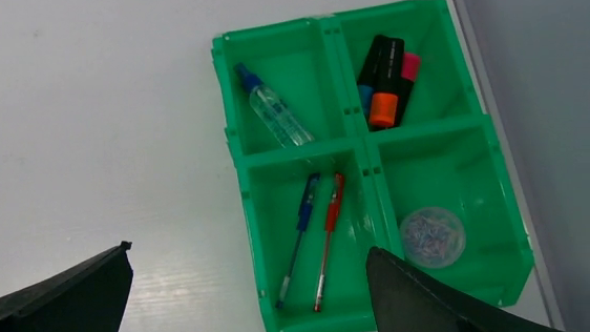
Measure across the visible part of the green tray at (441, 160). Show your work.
Physical size ≈ 23.8 cm
Edges: (241, 193), (497, 144)
Size in pixels = √((497 - 241)² + (193 - 144)²) = 261 px
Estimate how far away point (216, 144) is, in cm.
47.4
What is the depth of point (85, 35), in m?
0.516
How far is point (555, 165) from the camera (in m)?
0.431
